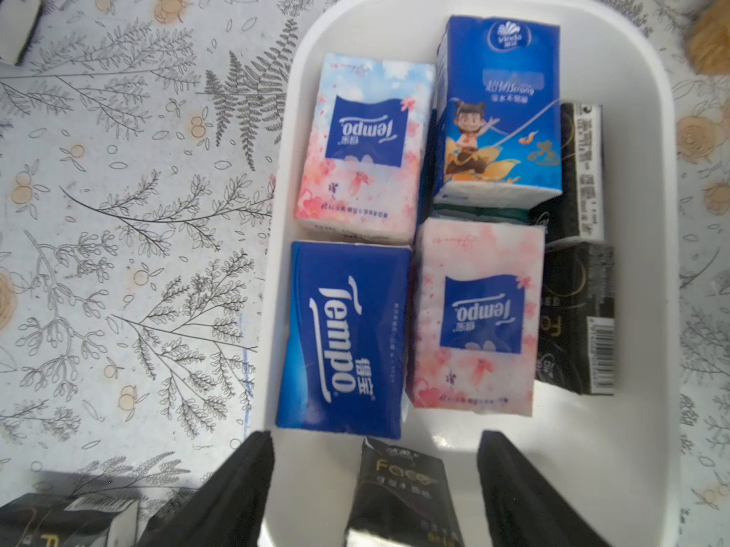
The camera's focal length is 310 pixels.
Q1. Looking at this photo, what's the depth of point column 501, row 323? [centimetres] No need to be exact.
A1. 12 centimetres

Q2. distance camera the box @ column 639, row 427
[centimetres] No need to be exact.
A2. 12 centimetres

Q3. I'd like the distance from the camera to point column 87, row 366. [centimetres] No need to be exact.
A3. 19 centimetres

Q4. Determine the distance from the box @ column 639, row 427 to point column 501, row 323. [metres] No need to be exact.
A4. 0.07 metres

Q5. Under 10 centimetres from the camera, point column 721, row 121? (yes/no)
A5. no

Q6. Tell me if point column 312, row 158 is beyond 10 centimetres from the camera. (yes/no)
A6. yes

